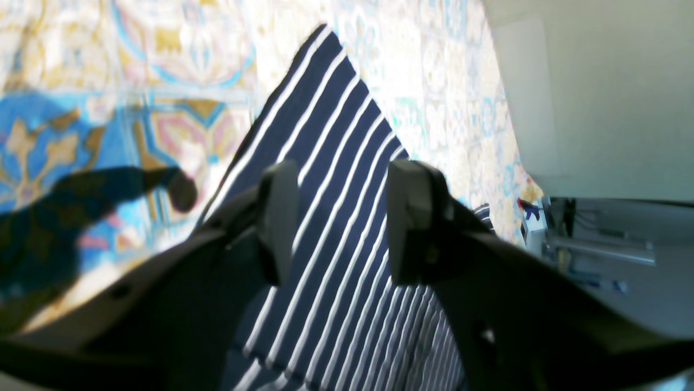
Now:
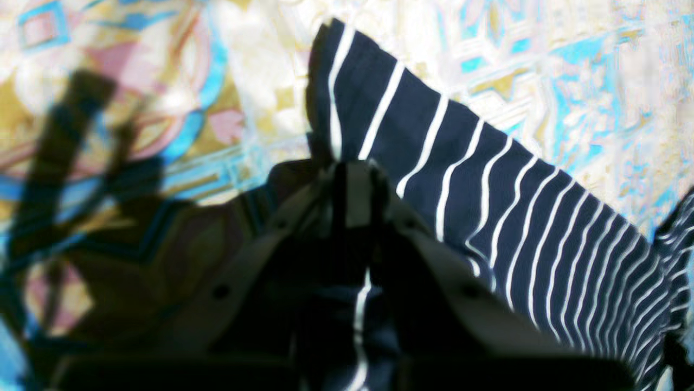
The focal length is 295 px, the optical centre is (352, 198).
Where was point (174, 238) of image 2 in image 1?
[221, 121]
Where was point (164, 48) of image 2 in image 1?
[232, 43]
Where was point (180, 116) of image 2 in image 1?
[233, 71]
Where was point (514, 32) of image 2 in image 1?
[372, 83]
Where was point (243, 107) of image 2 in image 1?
[257, 76]
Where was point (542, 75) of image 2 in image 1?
[385, 107]
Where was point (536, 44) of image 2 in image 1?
[382, 91]
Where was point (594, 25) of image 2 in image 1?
[411, 91]
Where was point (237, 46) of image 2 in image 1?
[258, 51]
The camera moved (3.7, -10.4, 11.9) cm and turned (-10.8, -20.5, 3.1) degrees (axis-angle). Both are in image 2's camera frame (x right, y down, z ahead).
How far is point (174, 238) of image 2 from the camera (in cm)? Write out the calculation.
In image 1: (221, 121)
Lens distortion: small
With the camera's turn undone = (221, 121) rotated by (10.8, 20.5, -3.1) degrees = (325, 72)
Parallax in y = 72 - 238 = -166 px
Pixels from centre = 72 - 198 = -126 px
Depth = (focal length · move down - pixels from centre · move ahead) / parallax = (295 · (-10.4) - (-126) · 11.9) / (-166) = (-3068 - (-1499.4)) / (-166) = -1568.6 / (-166) = 9.4 cm
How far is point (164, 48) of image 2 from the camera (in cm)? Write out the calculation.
In image 1: (232, 43)
Lens distortion: small
With the camera's turn undone = (232, 43) rotated by (10.8, 20.5, -3.1) degrees = (327, -15)
Parallax in x = 327 - 164 = 163 px
Pixels from centre = 327 - 352 = -25 px
Depth = (focal length · move right - pixels from centre · move ahead) / parallax = (295 · 3.7 - (-25) · 11.9) / 163 = (1091.5 - (-297.5)) / 163 = 1389 / 163 = 8.5 cm
